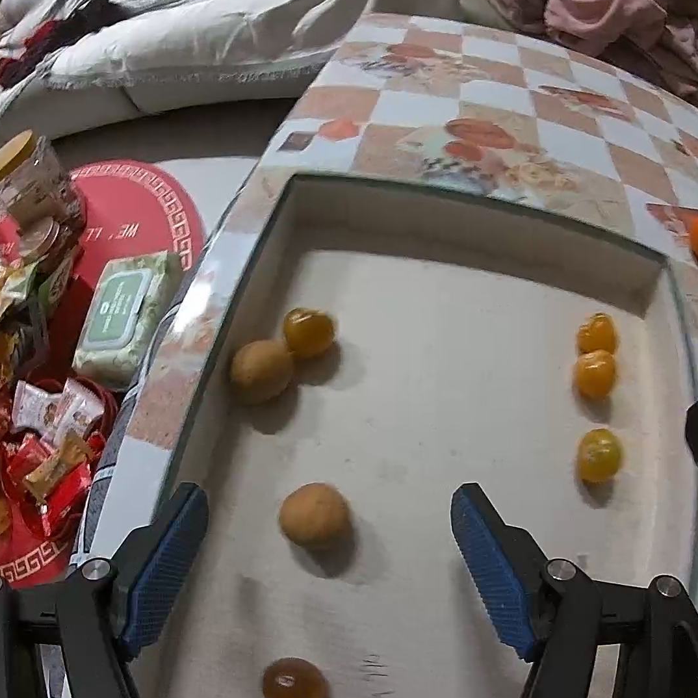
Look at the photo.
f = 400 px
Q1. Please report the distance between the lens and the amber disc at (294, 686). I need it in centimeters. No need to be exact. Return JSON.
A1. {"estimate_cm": 11}

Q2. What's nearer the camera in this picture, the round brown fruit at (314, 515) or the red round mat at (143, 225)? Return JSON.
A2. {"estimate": "round brown fruit"}

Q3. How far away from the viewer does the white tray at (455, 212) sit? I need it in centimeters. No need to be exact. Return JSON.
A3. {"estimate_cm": 18}

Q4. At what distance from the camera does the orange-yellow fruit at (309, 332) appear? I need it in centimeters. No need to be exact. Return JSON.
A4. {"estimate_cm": 17}

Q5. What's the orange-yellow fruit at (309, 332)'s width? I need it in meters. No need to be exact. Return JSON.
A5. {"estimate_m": 0.02}

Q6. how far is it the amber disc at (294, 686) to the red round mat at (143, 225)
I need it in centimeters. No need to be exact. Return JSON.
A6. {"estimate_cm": 58}

